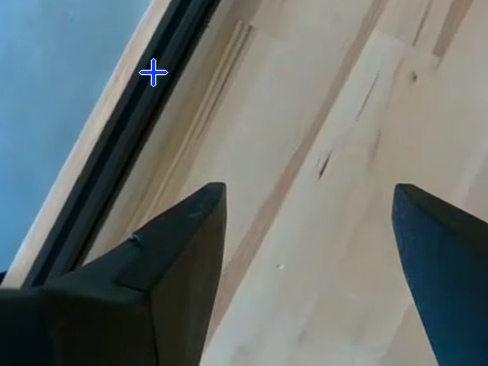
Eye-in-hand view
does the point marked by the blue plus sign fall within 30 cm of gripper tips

Yes.

